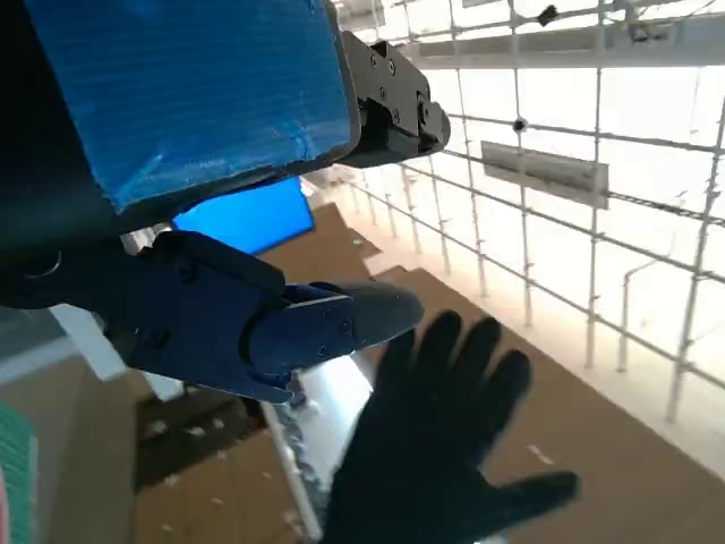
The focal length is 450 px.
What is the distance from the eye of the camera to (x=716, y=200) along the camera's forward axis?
6.746 ft

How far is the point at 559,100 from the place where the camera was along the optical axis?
2.582m

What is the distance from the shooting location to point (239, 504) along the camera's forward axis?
87.31 inches

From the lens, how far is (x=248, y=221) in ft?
3.628

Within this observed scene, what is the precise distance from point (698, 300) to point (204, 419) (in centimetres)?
286.5

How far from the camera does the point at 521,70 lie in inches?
108.61

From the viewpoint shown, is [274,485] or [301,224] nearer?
[301,224]

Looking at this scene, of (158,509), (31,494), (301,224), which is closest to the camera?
(31,494)

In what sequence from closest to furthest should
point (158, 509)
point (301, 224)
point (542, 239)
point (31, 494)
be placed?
point (31, 494)
point (301, 224)
point (158, 509)
point (542, 239)

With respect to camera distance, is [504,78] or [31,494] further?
[504,78]

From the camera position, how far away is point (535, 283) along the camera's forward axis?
3.331 meters

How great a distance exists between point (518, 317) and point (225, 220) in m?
2.749

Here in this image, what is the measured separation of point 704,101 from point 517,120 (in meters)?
1.118

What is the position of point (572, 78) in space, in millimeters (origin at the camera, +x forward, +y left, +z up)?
(2452, -1178, 1092)

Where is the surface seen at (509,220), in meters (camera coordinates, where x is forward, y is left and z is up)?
(3.411, -1.138, 0.419)

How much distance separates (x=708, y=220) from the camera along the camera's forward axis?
2104 millimetres

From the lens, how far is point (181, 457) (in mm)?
2499

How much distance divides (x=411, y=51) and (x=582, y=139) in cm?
177.1

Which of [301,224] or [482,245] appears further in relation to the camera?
[482,245]

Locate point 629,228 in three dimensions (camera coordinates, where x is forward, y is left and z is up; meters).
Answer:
(2.525, -1.536, 0.266)

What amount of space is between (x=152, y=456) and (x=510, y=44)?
325.2cm

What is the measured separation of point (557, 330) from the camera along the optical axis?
3.099m

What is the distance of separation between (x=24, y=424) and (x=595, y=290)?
9.993 feet
